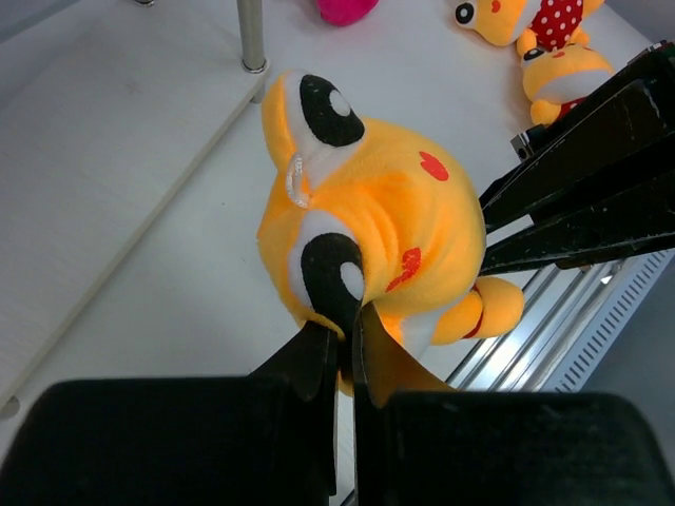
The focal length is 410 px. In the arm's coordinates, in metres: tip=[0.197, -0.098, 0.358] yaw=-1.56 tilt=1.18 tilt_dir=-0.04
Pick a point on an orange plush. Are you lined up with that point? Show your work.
Orange plush: pixel (373, 216)
Spot straight below the gripper: (345, 306)
Error right in the picture ≈ 0.005 m
Error up in the picture ≈ 0.022 m
Picture right, in the arm's axes = (cos(yaw), sin(yaw)) = (cos(-1.56), sin(-1.56)) = (0.011, -1.000)
Picture up, in the arm's axes = (-sin(yaw), cos(yaw)) = (1.000, 0.011)
Move = error right × picture right + error up × picture up = 0.005 × (0.011, -1.000) + 0.022 × (1.000, 0.011) = (0.022, -0.005) m
Target = tip + move = (0.197, -0.098) + (0.022, -0.005) = (0.219, -0.103) m
Length of the move = √(0.022² + (-0.005)²) = 0.023 m
Lined up (within 0.02 m)? 0.023 ≥ 0.02, so no
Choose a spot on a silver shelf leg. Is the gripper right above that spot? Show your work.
Silver shelf leg: pixel (254, 62)
Spot straight below the gripper: (345, 306)
Error right in the picture ≈ -0.078 m
Error up in the picture ≈ 0.333 m
Picture right, in the arm's axes = (cos(yaw), sin(yaw)) = (cos(-1.56), sin(-1.56)) = (0.011, -1.000)
Picture up, in the arm's axes = (-sin(yaw), cos(yaw)) = (1.000, 0.011)
Move = error right × picture right + error up × picture up = -0.078 × (0.011, -1.000) + 0.333 × (1.000, 0.011) = (0.332, 0.082) m
Target = tip + move = (0.197, -0.098) + (0.332, 0.082) = (0.529, -0.016) m
Length of the move = √(0.332² + 0.082²) = 0.342 m
Lined up (within 0.02 m)? 0.342 ≥ 0.02, so no
